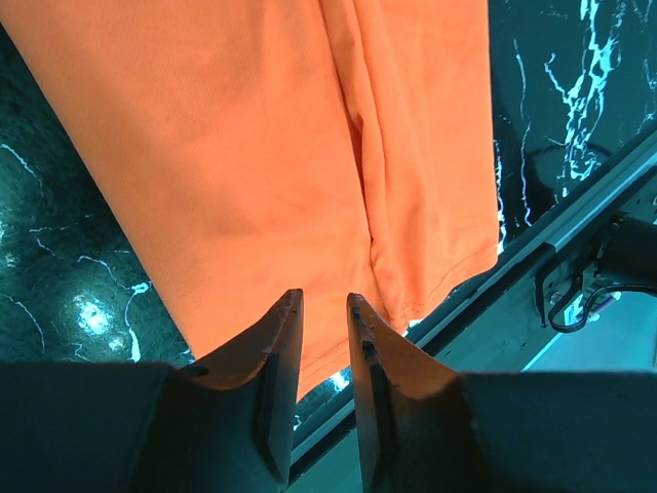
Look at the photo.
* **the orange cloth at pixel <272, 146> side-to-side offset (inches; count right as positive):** -1.0
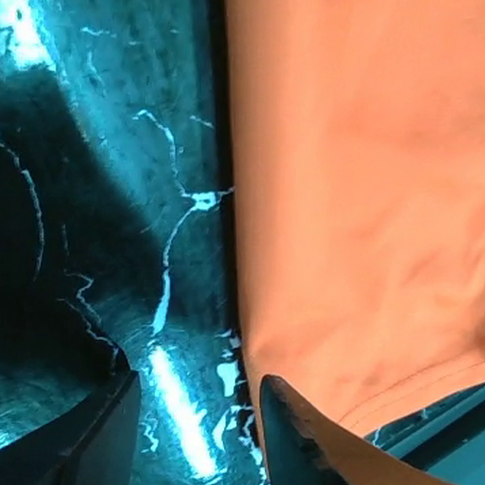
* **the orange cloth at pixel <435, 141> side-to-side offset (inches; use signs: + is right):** +2.7
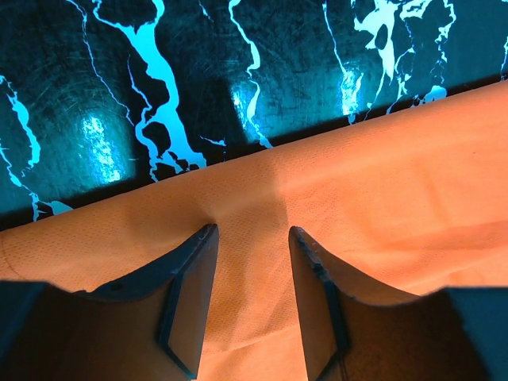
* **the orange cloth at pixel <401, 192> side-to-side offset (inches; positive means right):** +3.2
